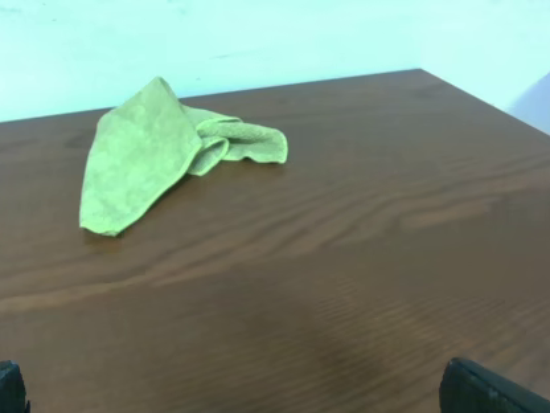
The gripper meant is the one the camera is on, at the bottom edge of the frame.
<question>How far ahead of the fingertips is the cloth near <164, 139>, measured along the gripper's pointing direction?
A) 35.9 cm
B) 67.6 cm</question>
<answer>A) 35.9 cm</answer>
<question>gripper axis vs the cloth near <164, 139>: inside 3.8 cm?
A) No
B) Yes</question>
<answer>A) No</answer>
